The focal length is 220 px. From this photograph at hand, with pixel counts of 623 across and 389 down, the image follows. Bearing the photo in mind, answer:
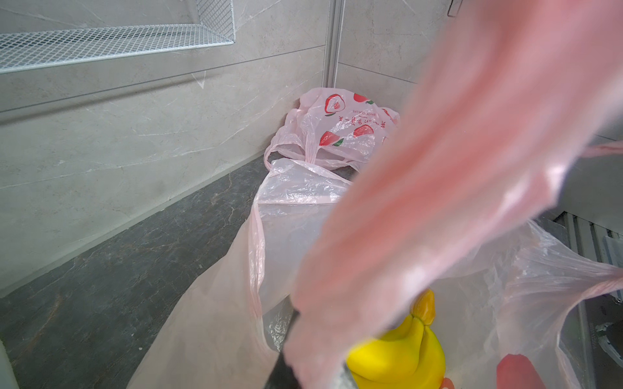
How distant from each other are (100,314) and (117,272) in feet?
0.20

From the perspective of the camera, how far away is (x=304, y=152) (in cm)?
57.3

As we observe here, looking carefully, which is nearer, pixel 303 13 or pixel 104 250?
pixel 104 250

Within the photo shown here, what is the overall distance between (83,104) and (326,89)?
52.6cm

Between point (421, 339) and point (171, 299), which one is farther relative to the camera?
point (171, 299)

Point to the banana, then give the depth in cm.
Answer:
(400,354), 23.0 cm

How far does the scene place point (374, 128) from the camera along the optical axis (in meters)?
0.60

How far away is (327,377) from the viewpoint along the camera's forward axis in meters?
0.06

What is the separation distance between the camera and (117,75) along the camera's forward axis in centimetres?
35.1

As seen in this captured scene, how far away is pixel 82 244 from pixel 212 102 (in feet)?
1.14

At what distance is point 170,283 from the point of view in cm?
35.3

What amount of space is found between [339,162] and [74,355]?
1.801ft

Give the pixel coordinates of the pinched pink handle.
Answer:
(437, 202)

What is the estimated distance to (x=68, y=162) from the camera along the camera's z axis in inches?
13.69

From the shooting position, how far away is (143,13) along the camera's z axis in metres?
0.34

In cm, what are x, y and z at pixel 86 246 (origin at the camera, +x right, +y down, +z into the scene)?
(-40.2, 10.2, 38.9)

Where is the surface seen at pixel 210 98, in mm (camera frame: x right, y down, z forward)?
(-223, -182, 483)

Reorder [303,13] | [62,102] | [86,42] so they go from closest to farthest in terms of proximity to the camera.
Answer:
[86,42] < [62,102] < [303,13]

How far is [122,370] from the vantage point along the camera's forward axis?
0.27 meters
